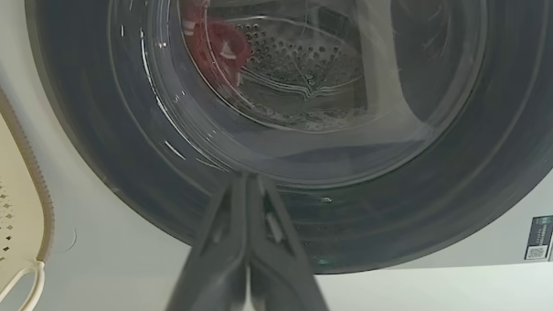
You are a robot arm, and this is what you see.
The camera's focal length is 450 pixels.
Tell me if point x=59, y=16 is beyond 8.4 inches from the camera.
yep

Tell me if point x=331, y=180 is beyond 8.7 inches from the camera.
yep

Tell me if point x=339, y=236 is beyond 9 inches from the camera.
yep

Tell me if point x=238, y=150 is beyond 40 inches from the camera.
nope

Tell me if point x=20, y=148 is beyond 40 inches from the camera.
nope

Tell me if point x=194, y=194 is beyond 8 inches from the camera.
yep

